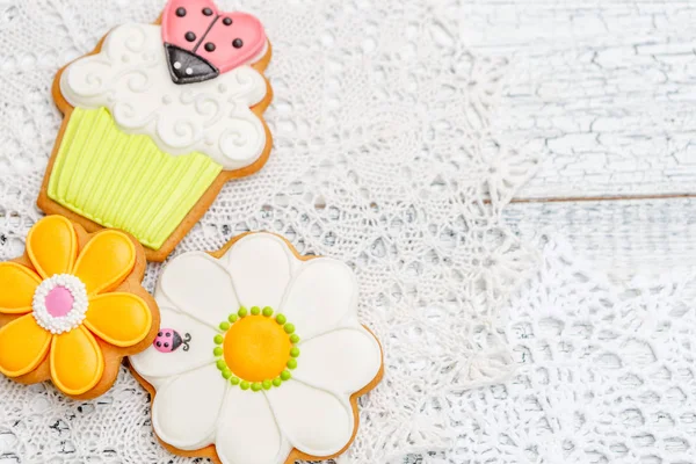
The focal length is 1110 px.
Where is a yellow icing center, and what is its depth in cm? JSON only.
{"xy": [256, 348], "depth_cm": 36.9}
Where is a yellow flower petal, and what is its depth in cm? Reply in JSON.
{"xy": [118, 318], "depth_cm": 36.1}
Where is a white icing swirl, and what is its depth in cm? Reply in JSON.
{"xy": [167, 100], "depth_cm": 38.8}
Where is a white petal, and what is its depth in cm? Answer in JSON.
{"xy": [340, 361], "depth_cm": 37.1}
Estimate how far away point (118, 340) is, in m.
0.361
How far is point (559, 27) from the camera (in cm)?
41.9
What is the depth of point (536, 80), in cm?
41.3
